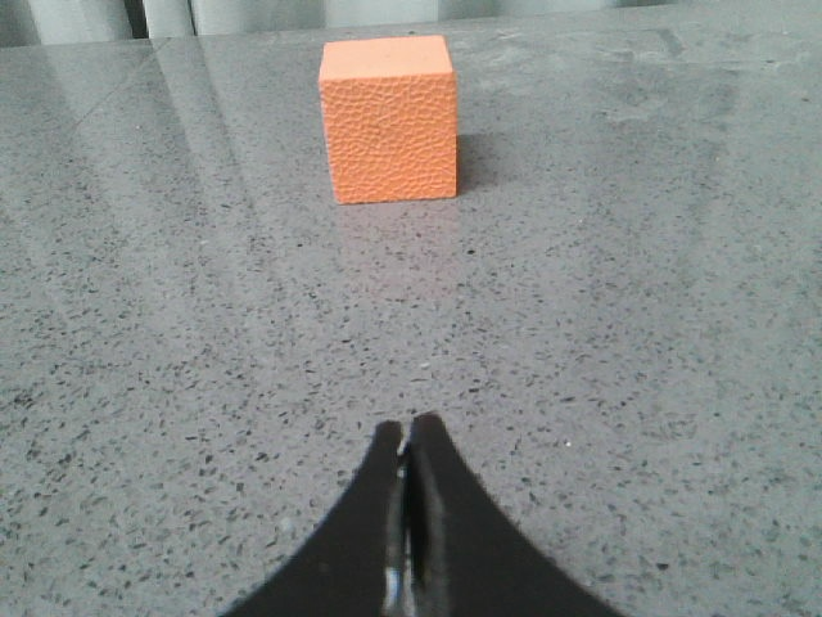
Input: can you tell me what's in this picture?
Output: an orange block sits on a shiny, speckled grey surface, with a blurry dark gripper tip poking in at the bottom.
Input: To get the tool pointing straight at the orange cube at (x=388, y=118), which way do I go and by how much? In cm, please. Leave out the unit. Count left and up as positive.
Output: (1.3, 4.5)
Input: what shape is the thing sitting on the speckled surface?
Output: a cube-like block
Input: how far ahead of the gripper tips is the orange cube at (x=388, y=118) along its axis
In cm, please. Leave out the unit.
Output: 19.4
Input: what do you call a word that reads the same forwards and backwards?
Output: it's called a palindrome.
